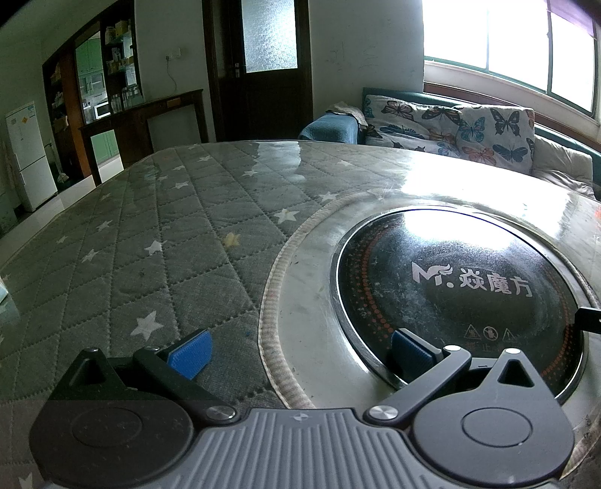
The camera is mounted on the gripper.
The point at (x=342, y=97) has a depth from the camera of 171 cm.
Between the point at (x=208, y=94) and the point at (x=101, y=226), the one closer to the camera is the point at (x=101, y=226).
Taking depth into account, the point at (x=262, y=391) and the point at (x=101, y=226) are 31 cm apart.
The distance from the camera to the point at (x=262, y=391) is 13 cm.
